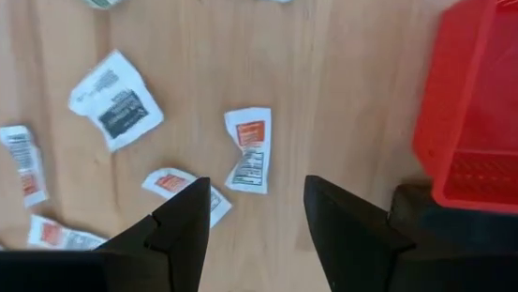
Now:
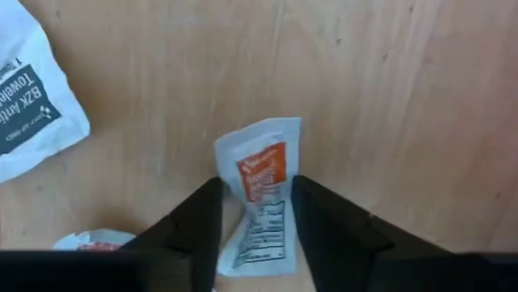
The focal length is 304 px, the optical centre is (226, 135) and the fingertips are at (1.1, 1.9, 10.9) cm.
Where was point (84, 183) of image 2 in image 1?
[159, 146]
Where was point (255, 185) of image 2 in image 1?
[244, 137]
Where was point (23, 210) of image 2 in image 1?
[128, 163]
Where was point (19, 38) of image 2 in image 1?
[129, 79]
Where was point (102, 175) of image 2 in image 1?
[168, 141]
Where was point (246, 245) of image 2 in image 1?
[240, 173]
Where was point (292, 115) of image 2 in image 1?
[265, 105]
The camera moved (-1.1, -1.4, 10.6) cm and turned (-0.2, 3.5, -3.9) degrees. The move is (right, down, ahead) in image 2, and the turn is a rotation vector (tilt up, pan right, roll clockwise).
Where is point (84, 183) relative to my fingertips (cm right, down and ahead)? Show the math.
Match in image 1: (159, 146)
Lens distortion: small
Without the rotation = (159, 146) rotated by (0.2, -3.5, 3.9) degrees = (139, 140)
Parallax in x = 139 - 84 = 55 px
Pixels from centre = 139 - 226 = -87 px
Depth = (focal length * move right - pixels from centre * move ahead) / parallax = (304 * (-1.1) - (-87) * 10.6) / 55 = (-334.4 - (-922.2)) / 55 = 587.8 / 55 = 10.7 cm
Right of the camera = (x - centre x) * depth / focal length = (84 - 226) * 10.7 / 304 = -5.0 cm
Down from the camera = (y - centre y) * depth / focal length = (183 - 135) * 10.7 / 304 = 1.7 cm
Offset = (right, down, depth) - fingertips = (-5.0, 1.7, 10.7) - (1.1, 1.9, 10.9) = (-6.1, -0.2, -0.2) cm
If I closed now, would that point be between the fingertips? no
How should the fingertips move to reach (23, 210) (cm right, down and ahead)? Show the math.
Match in image 1: (128, 163)
Lens distortion: small
Without the rotation = (128, 163) rotated by (0.2, -3.5, 3.9) degrees = (105, 155)
Parallax in x = 105 - 23 = 82 px
Pixels from centre = 105 - 226 = -121 px
Depth = (focal length * move right - pixels from centre * move ahead) / parallax = (304 * (-1.1) - (-121) * 10.6) / 82 = (-334.4 - (-1282.6)) / 82 = 948.2 / 82 = 11.6 cm
Right of the camera = (x - centre x) * depth / focal length = (23 - 226) * 11.6 / 304 = -7.7 cm
Down from the camera = (y - centre y) * depth / focal length = (210 - 135) * 11.6 / 304 = 2.9 cm
Offset = (right, down, depth) - fingertips = (-7.7, 2.9, 11.6) - (1.1, 1.9, 10.9) = (-8.8, 1.0, 0.7) cm
If I closed now, would that point be between the fingertips? no
